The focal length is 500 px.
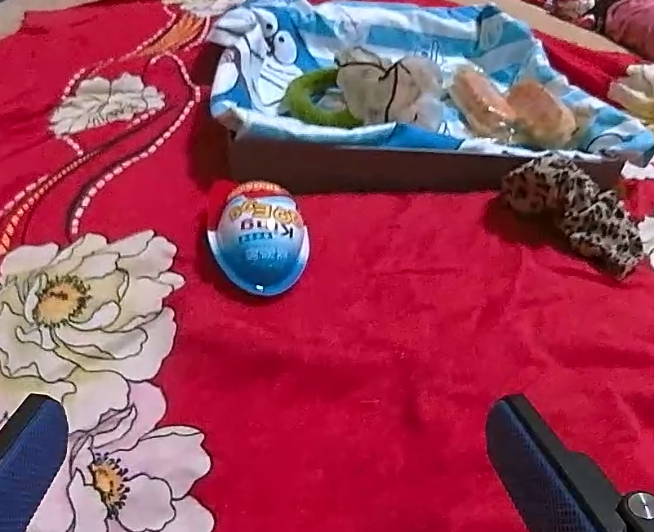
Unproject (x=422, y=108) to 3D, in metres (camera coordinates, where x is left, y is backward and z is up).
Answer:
(-0.072, -0.355, 0.115)

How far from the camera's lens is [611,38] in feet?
2.385

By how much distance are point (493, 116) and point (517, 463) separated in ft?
1.110

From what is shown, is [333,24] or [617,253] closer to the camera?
[617,253]

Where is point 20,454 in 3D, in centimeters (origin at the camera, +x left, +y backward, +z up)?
(5.9, -8.1, -3.8)

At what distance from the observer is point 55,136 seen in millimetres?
314

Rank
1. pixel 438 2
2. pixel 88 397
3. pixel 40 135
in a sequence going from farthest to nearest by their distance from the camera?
pixel 438 2 > pixel 40 135 > pixel 88 397

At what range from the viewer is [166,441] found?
18.4cm

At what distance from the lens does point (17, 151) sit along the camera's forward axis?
295mm

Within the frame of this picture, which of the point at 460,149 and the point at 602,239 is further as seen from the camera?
the point at 460,149

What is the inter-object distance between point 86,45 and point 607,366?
518 millimetres

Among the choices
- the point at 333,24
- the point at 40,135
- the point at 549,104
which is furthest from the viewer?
the point at 333,24

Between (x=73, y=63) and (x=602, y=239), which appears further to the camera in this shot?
(x=73, y=63)

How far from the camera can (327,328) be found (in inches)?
9.29

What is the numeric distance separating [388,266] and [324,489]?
0.132 m

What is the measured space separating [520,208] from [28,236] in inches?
11.75

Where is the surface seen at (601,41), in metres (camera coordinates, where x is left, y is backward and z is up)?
(-0.476, -0.706, 0.373)

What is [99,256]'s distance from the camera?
23.5 centimetres

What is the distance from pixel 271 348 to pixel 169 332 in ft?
0.155

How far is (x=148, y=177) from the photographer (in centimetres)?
30.4

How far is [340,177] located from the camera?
1.035ft

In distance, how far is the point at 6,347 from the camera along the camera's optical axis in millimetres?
193

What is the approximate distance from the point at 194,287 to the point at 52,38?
0.404 meters
